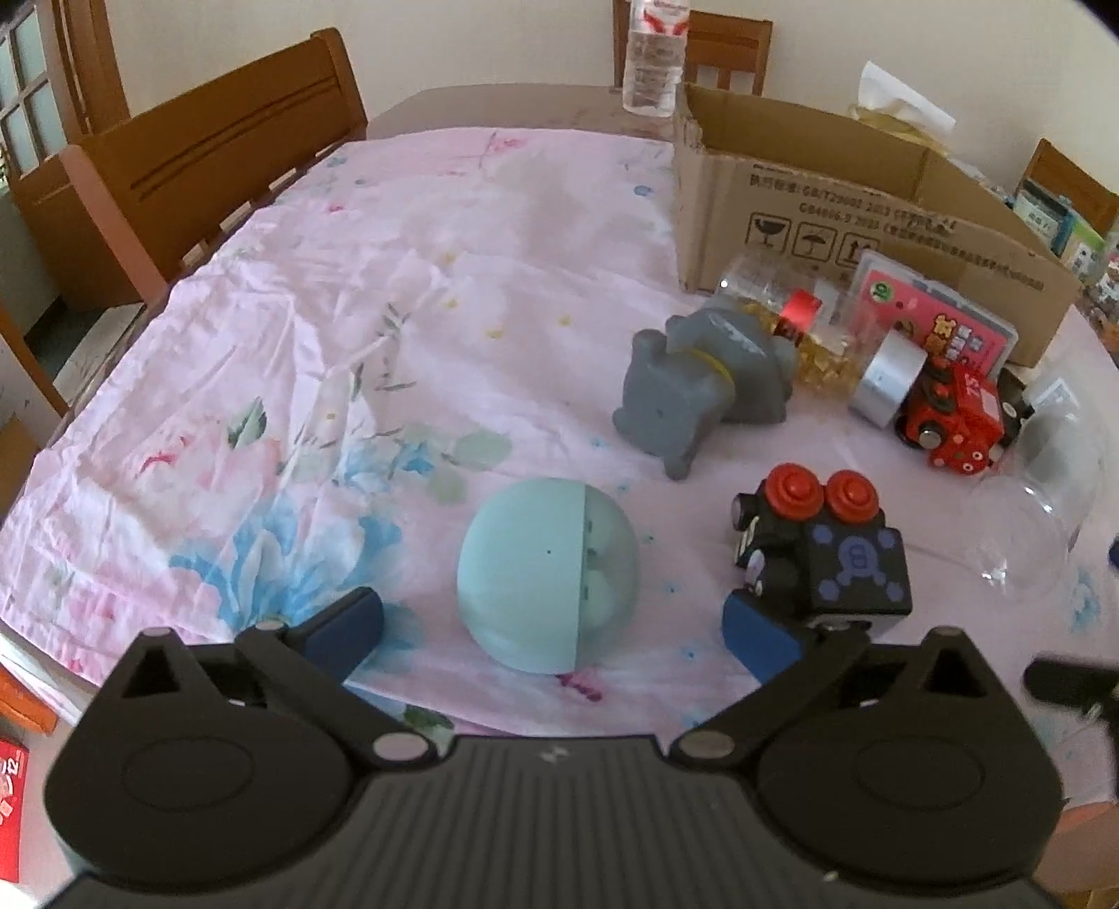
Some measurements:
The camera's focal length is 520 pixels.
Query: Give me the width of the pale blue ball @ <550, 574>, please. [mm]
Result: 50 mm
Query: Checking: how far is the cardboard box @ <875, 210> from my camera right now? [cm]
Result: 18.7 cm
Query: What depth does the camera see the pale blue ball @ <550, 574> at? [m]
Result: 0.135 m
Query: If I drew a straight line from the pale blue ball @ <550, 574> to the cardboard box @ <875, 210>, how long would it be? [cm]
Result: 21.8 cm
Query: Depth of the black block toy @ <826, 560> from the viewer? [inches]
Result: 5.1 in
